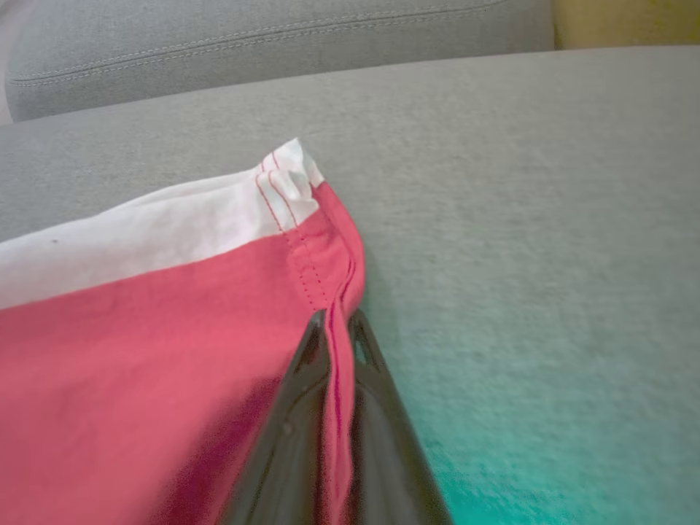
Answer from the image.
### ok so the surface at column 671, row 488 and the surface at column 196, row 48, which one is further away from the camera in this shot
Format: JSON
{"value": "surface at column 196, row 48"}

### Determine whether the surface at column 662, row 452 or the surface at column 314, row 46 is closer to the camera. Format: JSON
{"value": "surface at column 662, row 452"}

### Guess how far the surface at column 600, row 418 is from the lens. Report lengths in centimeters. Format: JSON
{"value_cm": 8.1}

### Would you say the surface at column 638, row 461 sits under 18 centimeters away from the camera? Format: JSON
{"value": true}

